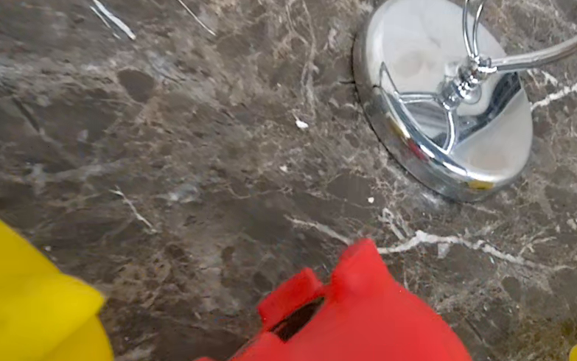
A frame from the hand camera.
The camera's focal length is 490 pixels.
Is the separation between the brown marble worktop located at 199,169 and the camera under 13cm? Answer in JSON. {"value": false}
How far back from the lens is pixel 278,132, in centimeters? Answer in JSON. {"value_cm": 28.2}
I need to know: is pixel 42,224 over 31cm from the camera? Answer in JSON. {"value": false}
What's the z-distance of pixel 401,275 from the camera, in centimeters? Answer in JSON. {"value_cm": 27.4}
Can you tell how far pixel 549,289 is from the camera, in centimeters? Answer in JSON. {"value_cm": 31.9}
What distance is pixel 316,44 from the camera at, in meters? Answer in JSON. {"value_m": 0.322}
